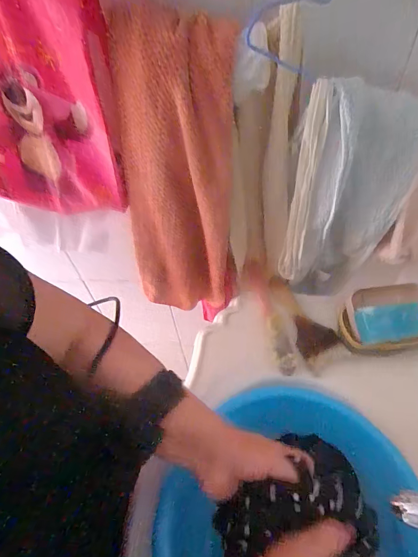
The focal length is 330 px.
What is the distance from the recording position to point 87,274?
596mm

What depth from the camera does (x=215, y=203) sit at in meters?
0.46

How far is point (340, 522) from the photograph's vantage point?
263mm

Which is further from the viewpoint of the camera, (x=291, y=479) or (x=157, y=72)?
(x=157, y=72)

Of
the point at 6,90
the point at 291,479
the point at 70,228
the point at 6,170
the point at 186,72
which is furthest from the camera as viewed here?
the point at 70,228

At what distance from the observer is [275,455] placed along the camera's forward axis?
0.30 metres

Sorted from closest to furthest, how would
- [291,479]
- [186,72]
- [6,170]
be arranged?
[291,479] → [186,72] → [6,170]

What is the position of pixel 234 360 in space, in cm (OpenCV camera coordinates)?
(4.3, 13.3, 51.6)

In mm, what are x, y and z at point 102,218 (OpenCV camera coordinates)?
(-159, -87, 529)

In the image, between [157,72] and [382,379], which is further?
[382,379]

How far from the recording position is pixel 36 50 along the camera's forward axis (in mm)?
385

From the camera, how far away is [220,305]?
2.143 feet

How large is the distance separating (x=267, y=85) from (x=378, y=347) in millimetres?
405

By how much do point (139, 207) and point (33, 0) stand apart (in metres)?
0.23

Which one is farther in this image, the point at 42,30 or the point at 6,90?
the point at 6,90

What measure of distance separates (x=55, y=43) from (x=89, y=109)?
6.2cm

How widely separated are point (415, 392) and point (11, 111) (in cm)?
67.0

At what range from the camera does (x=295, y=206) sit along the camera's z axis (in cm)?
48.1

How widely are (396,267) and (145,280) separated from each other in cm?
44.2

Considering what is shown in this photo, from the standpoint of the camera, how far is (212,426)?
0.31 meters

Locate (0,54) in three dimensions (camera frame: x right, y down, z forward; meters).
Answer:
(-0.219, -0.236, 0.396)

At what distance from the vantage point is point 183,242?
520mm

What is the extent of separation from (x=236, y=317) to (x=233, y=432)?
27.0cm
